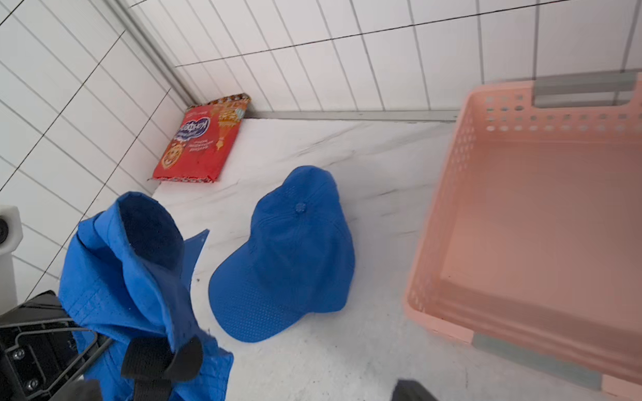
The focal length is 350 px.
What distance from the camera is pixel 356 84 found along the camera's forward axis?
65.9cm

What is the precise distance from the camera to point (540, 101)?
0.47m

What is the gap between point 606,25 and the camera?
45.8cm

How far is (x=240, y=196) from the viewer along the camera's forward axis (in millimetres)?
681

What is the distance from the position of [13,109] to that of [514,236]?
845 mm

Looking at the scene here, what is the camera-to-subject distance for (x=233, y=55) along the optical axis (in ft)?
2.35

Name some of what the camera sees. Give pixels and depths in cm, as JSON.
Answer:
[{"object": "cap", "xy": [137, 277], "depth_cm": 17.3}]

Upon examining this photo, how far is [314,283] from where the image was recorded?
18.23 inches

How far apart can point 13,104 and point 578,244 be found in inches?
35.24

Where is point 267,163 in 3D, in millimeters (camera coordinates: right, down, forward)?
(-115, -71, 704)

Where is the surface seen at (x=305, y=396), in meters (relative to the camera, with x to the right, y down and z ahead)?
(-0.023, 0.229, 0.442)

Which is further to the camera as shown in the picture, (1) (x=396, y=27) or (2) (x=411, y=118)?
(2) (x=411, y=118)

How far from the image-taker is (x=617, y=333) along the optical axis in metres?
0.39

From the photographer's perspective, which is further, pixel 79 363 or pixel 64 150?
pixel 64 150

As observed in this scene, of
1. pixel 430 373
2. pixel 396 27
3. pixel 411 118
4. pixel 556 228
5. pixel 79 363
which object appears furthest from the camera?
pixel 411 118

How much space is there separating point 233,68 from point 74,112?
36.2 cm

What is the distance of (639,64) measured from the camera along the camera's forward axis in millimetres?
479

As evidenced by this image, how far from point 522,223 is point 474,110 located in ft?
0.48
